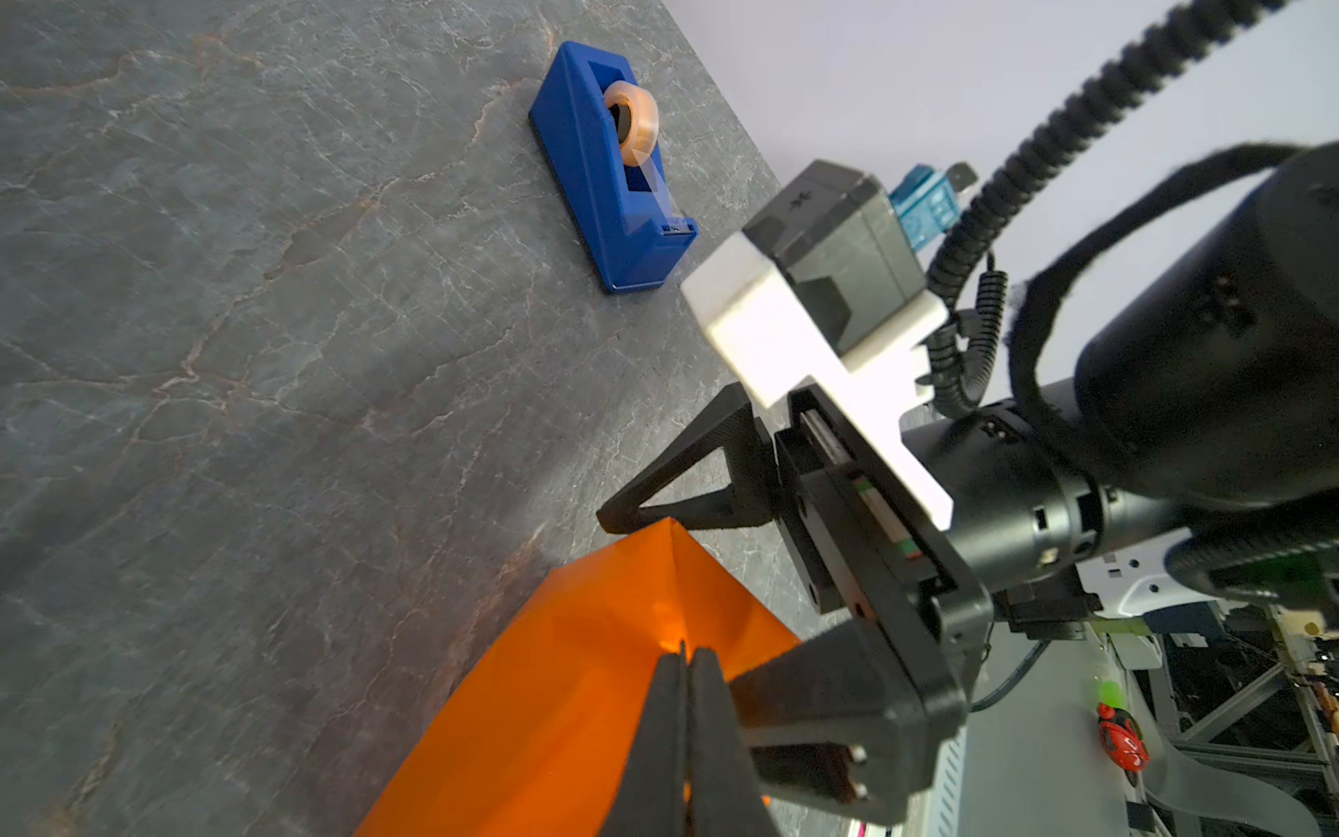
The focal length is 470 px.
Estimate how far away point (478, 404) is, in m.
0.273
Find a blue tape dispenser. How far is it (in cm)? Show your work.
Location: (593, 114)
Opposite edges: (561, 187), (655, 145)
Span in the image = √((655 − 561)² + (187 − 145)²) = 103 px
Physical span ≈ 7.6 cm
Distance from the camera = focal length × physical span ÷ span in the image = 470 × 7.6 ÷ 103 = 34.7 cm
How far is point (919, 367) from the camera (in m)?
0.124
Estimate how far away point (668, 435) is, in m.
0.354
